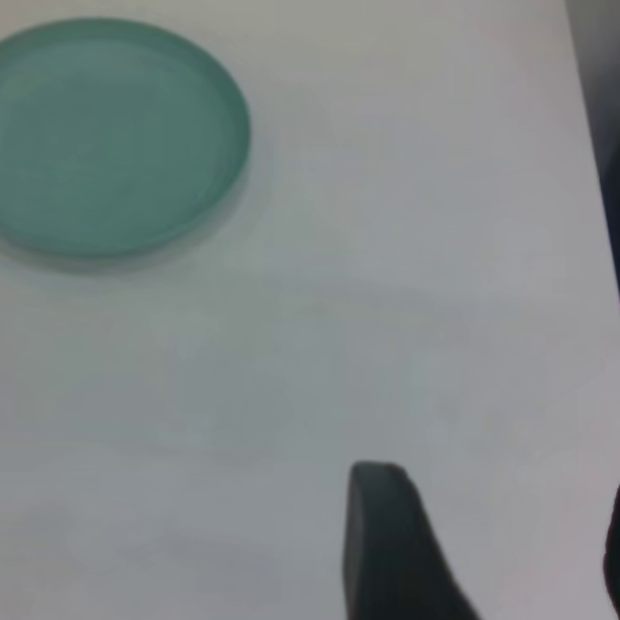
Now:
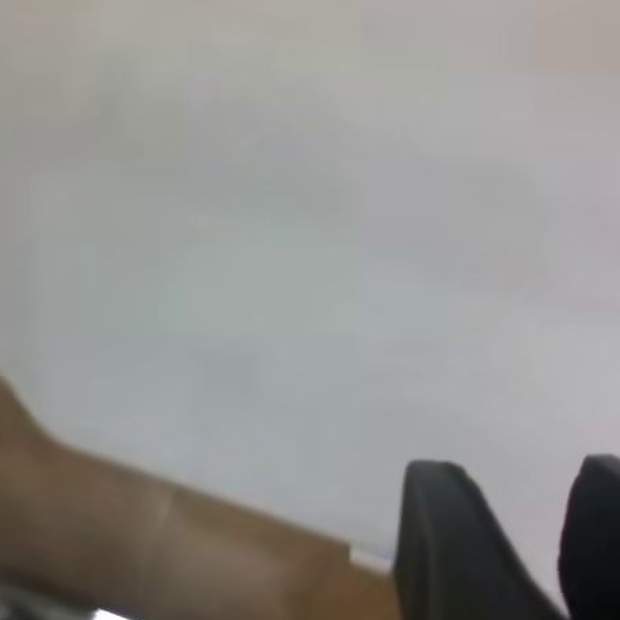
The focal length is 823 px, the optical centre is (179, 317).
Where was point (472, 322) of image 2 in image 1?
[246, 452]
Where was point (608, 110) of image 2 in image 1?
[322, 267]
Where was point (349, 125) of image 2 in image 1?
[116, 300]
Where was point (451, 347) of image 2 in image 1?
[231, 478]
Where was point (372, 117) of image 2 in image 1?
[134, 292]
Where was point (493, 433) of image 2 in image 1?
[280, 550]
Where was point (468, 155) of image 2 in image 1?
[219, 314]
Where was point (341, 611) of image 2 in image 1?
out of view
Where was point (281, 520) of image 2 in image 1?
out of view
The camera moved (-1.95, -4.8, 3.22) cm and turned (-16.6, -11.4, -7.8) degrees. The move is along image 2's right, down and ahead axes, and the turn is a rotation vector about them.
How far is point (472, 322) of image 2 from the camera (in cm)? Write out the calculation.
Same point in image 1: (246, 452)
Lens distortion: small
With the camera's turn undone = (246, 452) rotated by (16.6, 11.4, 7.8) degrees = (412, 232)
Parallax in y = 232 − 322 = -90 px
Pixels from centre = 232 − 317 = -85 px
Depth = (focal length × move down − pixels from centre × move ahead) ÷ parallax = (823 × (-4.8) − (-85) × 3.22) ÷ (-90) = (-3950.4 − (-273.7)) ÷ (-90) = -3676.7 ÷ (-90) = 40.9 cm
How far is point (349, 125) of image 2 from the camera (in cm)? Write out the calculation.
Same point in image 1: (116, 300)
Lens distortion: small
With the camera's turn undone = (116, 300) rotated by (16.6, 11.4, 7.8) degrees = (302, 55)
Parallax in y = 55 − 125 = -70 px
Pixels from centre = 55 − 317 = -262 px
Depth = (focal length × move down − pixels from centre × move ahead) ÷ parallax = (823 × (-4.8) − (-262) × 3.22) ÷ (-70) = (-3950.4 − (-843.64)) ÷ (-70) = -3106.76 ÷ (-70) = 44.4 cm
